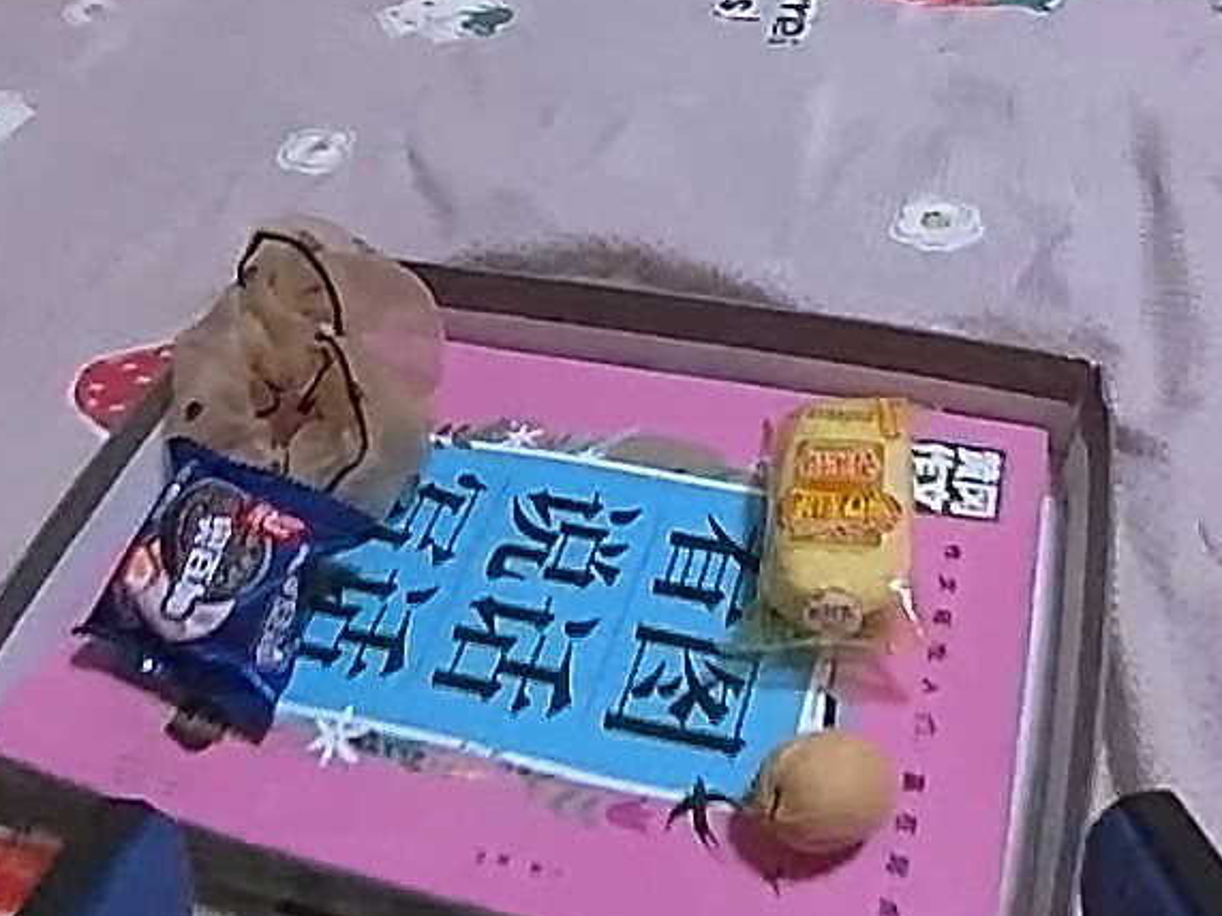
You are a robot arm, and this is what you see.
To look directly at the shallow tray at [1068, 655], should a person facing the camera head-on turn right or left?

left

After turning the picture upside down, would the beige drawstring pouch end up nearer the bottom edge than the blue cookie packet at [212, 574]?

yes

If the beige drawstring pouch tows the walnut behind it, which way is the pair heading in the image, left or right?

left

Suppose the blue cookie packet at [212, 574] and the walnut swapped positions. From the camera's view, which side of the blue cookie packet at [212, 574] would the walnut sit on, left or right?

left

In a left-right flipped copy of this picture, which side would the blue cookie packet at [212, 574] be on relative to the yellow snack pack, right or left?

right

